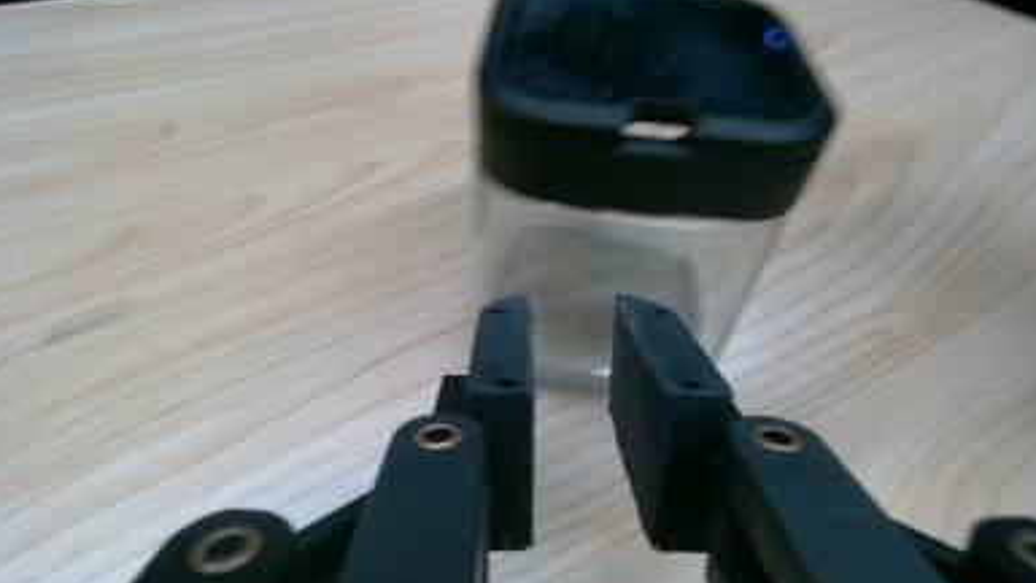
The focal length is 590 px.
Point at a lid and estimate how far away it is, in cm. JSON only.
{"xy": [656, 112], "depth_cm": 10.8}
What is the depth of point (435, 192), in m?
0.23
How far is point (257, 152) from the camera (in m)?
0.24
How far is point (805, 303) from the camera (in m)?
0.20
